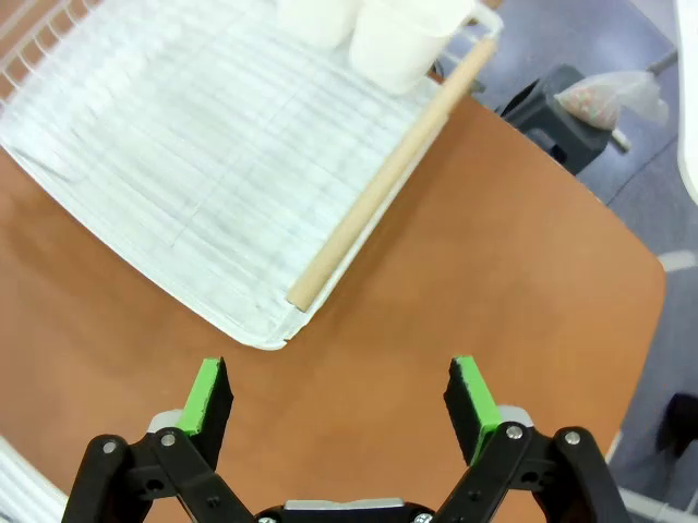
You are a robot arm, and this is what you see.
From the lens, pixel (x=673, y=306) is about 1.256 meters away.
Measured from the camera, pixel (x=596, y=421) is 0.365 meters away.
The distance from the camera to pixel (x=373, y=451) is 0.333 meters.
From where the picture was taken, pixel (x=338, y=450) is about 0.330 meters away.
